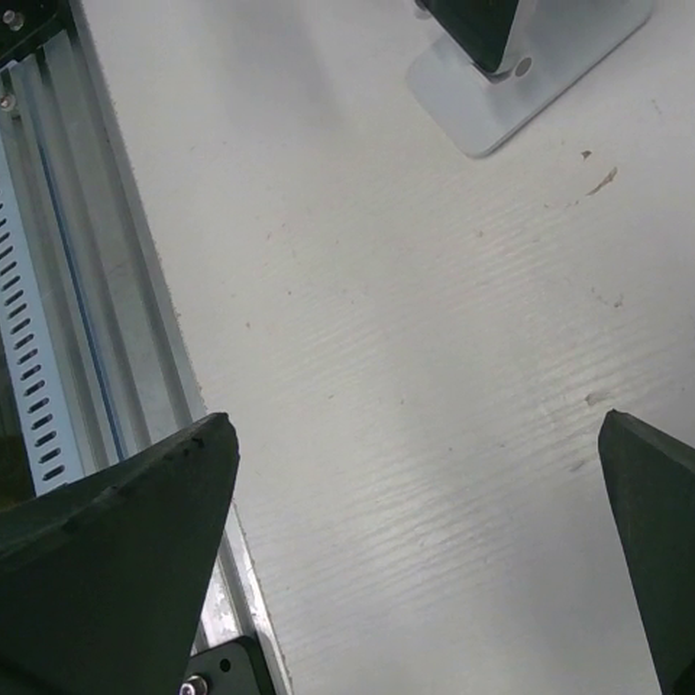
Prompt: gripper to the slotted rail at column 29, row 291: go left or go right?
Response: With the gripper as reference, the slotted rail at column 29, row 291 sits to the left.

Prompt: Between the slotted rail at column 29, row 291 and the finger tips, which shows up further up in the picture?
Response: The slotted rail at column 29, row 291 is further up in the picture.

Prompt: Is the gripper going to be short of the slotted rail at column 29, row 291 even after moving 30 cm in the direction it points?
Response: No.

